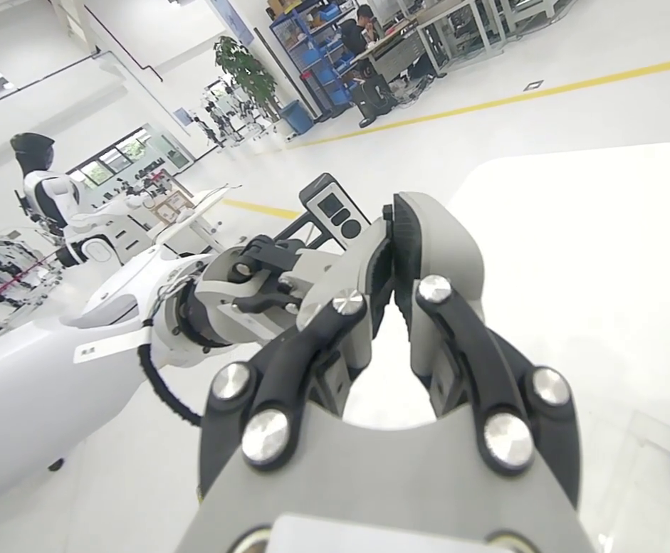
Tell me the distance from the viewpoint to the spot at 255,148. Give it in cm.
578.5 cm
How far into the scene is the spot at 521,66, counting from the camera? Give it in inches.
91.5 in
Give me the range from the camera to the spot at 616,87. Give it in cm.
143.3 cm
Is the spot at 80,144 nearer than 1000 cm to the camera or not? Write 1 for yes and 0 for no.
1
